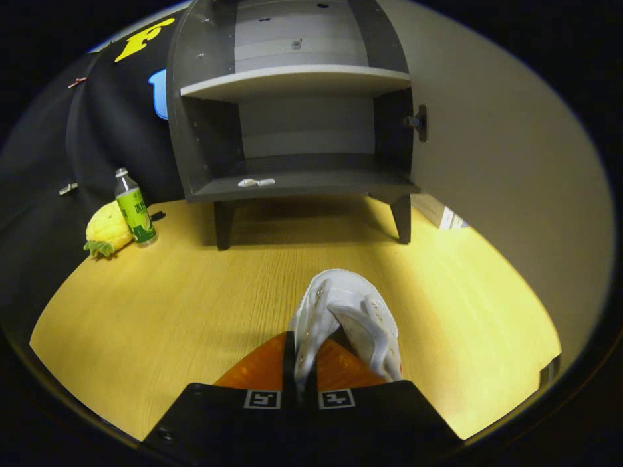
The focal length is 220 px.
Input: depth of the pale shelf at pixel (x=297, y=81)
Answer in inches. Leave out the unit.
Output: 10.0
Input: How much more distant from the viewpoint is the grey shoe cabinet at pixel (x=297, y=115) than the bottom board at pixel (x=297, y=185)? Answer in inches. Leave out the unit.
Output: 6.6
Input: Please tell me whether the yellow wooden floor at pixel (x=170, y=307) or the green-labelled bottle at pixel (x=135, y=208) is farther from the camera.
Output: green-labelled bottle
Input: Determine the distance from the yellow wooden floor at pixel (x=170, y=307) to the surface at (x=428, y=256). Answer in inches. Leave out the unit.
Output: 15.9
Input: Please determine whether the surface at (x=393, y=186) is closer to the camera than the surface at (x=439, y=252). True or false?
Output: True
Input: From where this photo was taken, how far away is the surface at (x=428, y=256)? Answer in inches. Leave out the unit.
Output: 12.7
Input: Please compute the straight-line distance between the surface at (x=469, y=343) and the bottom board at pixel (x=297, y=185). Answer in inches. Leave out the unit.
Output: 12.5
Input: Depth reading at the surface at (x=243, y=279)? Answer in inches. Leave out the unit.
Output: 11.4
